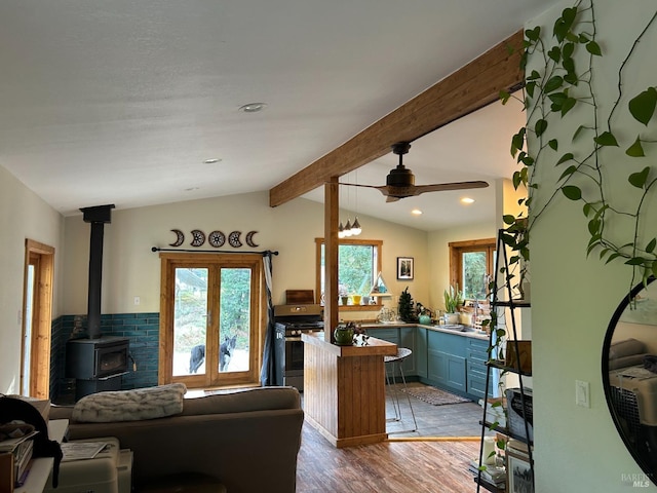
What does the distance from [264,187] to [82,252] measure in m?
2.52

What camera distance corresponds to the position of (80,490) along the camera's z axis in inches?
85.5

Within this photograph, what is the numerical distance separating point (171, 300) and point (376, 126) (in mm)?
4230

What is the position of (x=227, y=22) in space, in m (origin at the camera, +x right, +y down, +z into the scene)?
(-0.38, -0.83, 1.83)

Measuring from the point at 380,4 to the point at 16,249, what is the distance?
11.1ft

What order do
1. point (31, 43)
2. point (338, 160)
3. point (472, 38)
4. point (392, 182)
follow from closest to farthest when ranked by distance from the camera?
point (31, 43) < point (472, 38) < point (392, 182) < point (338, 160)

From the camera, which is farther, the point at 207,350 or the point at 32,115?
the point at 207,350

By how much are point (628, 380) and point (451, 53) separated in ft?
5.68

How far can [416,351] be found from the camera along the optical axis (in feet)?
24.1

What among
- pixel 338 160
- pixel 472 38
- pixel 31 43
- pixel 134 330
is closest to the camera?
pixel 31 43

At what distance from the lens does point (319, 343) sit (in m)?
4.96

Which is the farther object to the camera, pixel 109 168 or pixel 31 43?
pixel 109 168

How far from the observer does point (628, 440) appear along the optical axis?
178cm

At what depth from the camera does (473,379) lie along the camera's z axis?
624 centimetres

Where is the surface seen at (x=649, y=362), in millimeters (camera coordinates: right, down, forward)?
(1117, 402, 1713)

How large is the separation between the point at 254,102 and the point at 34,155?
155 cm

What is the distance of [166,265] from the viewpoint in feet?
22.2

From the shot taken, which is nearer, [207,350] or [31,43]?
[31,43]

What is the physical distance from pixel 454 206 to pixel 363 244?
1791 millimetres

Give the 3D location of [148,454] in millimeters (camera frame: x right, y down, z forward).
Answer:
(-1000, 1154, 2732)

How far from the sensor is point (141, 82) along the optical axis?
2256 mm

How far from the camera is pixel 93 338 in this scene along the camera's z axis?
5.96m

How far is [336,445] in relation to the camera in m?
4.48
